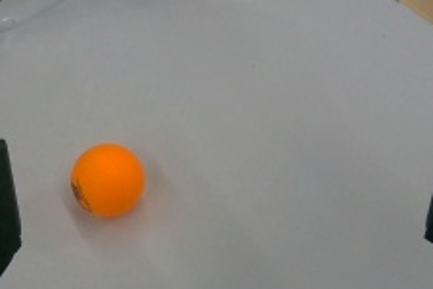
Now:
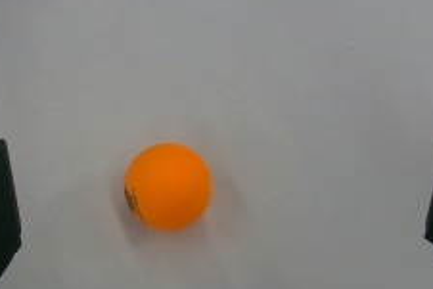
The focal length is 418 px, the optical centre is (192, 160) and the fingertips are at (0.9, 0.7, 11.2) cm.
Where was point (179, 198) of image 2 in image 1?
[117, 182]
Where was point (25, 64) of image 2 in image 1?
out of view
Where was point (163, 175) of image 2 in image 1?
[101, 164]
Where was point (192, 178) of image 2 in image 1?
[128, 169]
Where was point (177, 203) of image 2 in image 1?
[115, 186]
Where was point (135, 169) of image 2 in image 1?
[79, 165]
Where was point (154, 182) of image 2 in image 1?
[94, 171]
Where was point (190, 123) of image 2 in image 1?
[127, 136]
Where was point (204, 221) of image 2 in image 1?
[144, 208]
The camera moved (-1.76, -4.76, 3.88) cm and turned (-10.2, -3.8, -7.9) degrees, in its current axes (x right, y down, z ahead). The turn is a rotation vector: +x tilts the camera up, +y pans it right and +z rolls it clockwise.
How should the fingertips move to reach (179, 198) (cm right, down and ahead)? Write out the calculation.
Match in image 1: (117, 182)
Lens distortion: small
With the camera's turn undone = (117, 182) rotated by (10.2, 3.8, 7.9) degrees = (148, 99)
Shift in y = 99 - 198 = -99 px
Pixels from centre = 99 - 160 = -61 px
Depth = (focal length * move down - pixels from centre * move ahead) / shift = (418 * (-4.76) - (-61) * 3.88) / (-99) = (-1989.68 - (-236.68)) / (-99) = -1753 / (-99) = 17.7 cm
Right of the camera = (x - centre x) * depth / focal length = (179 - 192) * 17.7 / 418 = -0.6 cm
Down from the camera = (y - centre y) * depth / focal length = (198 - 160) * 17.7 / 418 = 1.6 cm
Offset = (right, down, depth) - fingertips = (-0.6, 1.6, 17.7) - (0.9, 0.7, 11.2) = (-1.5, 0.9, 6.5) cm
Is that point where the fingertips would close? no
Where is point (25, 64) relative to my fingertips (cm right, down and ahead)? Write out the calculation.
Match in image 1: out of view, so can't triangulate
Estimated depth ~ 23.3 cm
Right of the camera = (x - centre x) * depth / focal length = (25 - 192) * 23.3 / 418 = -9.3 cm
Down from the camera = (y - centre y) * depth / focal length = (64 - 160) * 23.3 / 418 = -5.4 cm
Offset = (right, down, depth) - fingertips = (-9.3, -5.4, 23.3) - (0.9, 0.7, 11.2) = (-10.2, -6.1, 12.1) cm
Is that point where the fingertips would close? no
